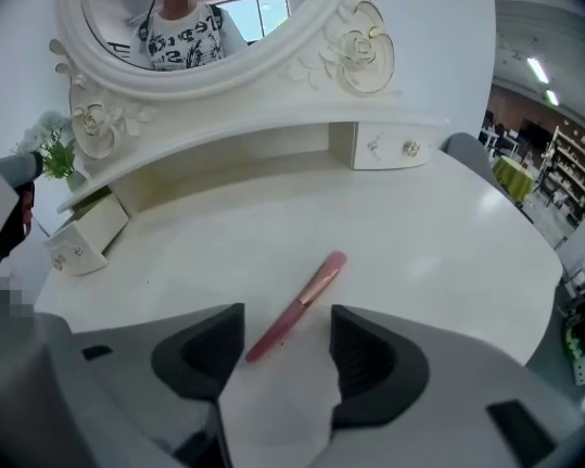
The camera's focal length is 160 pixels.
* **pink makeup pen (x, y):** <303, 299>
